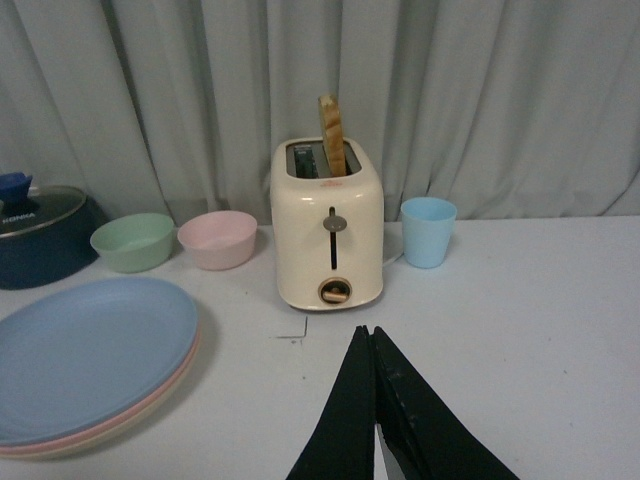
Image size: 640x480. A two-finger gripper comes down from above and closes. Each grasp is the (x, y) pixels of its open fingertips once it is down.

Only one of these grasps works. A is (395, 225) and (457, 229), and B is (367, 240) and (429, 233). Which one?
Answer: A

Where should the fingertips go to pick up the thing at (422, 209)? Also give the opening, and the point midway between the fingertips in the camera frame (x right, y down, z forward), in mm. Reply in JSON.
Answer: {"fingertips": [[394, 222], [458, 229]], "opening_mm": 90, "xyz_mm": [149, -27, 565]}

